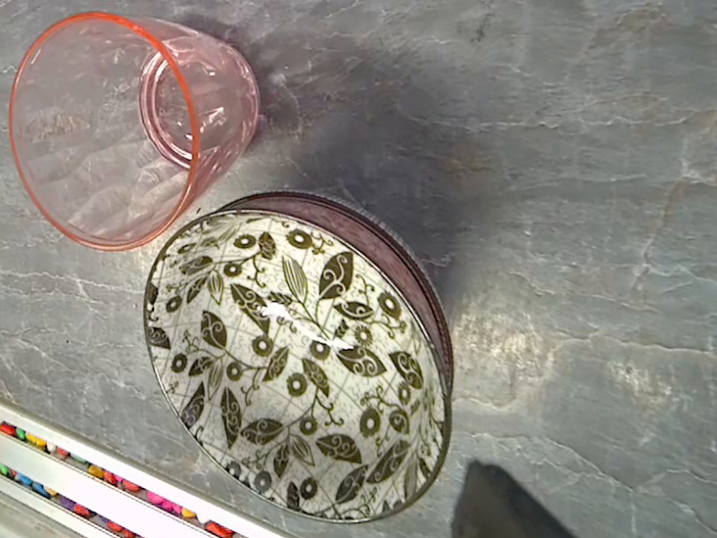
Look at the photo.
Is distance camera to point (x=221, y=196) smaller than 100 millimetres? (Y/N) N
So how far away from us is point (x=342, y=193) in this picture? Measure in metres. 0.305 metres, roughly.
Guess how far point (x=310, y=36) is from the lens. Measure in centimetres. That's 28.6 centimetres.
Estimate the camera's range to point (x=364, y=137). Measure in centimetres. Estimated at 29.5 centimetres.
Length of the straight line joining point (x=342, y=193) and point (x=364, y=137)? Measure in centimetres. Close to 2.6 centimetres.
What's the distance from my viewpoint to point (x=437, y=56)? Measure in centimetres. Depth: 27.8 centimetres.
